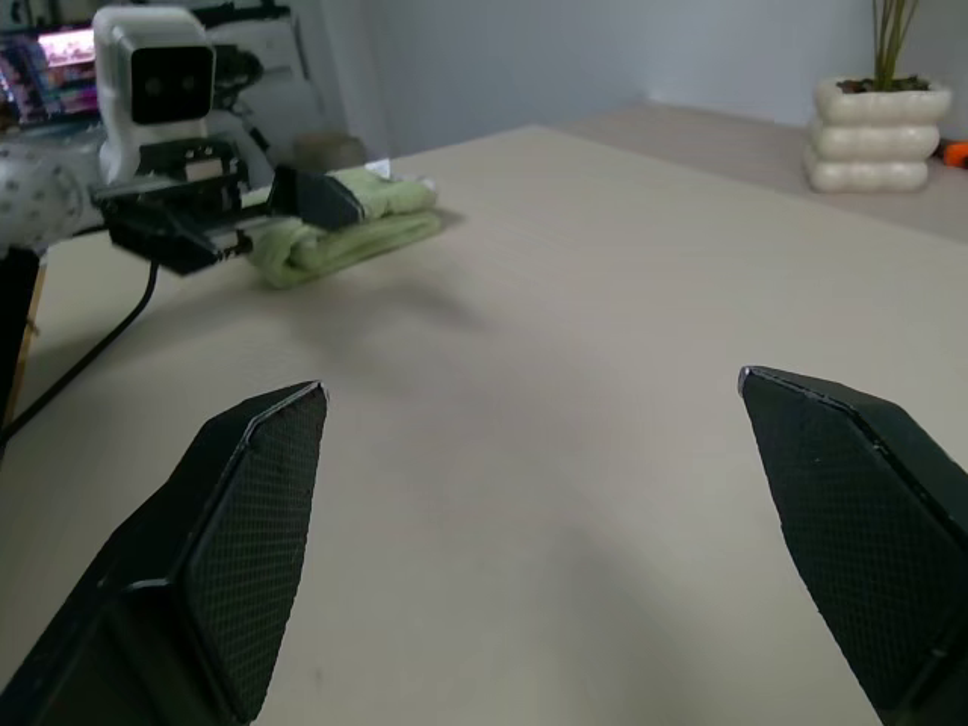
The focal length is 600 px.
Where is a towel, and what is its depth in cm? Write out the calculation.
Location: (294, 253)
Endpoints: (251, 252), (431, 184)
Apparent size = √((431 − 251)² + (252 − 184)²) = 192 px
Real size ≈ 15.5 cm
Depth = focal length × real size ÷ apparent size = 600 × 15.5 ÷ 192 = 48.4 cm
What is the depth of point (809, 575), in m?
0.080
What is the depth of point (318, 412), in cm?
9.8
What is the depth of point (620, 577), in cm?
20.6
